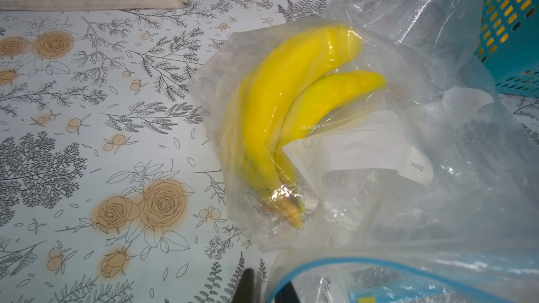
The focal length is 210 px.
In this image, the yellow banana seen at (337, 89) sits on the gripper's right.
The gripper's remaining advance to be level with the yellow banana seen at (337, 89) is 11.8 centimetres.
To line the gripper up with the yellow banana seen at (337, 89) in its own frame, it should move 6.4 centimetres to the right and 5.8 centimetres up.
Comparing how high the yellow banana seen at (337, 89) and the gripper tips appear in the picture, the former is higher.
